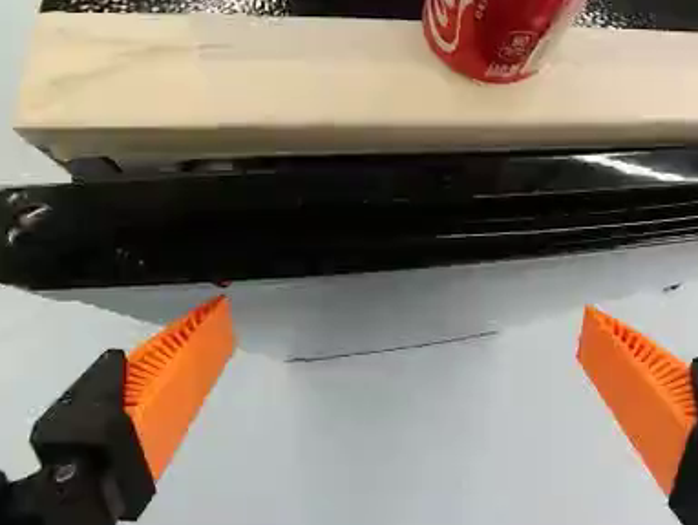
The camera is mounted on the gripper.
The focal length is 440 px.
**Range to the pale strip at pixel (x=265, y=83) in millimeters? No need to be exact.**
167 millimeters

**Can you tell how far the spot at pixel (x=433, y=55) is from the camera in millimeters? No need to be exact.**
171 millimeters

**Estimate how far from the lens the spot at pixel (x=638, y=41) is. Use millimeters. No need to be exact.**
179 millimeters

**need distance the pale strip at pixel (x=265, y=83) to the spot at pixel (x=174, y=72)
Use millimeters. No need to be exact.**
34 millimeters

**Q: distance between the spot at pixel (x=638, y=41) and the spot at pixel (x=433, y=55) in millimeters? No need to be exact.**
101 millimeters

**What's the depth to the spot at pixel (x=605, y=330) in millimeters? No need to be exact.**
151 millimeters

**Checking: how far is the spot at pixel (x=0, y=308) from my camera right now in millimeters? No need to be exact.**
896 millimeters

